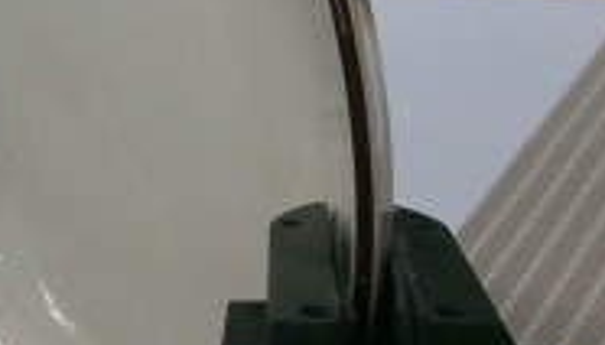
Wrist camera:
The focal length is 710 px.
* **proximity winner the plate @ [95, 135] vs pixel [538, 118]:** plate @ [95, 135]
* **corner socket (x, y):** can't see any corner socket
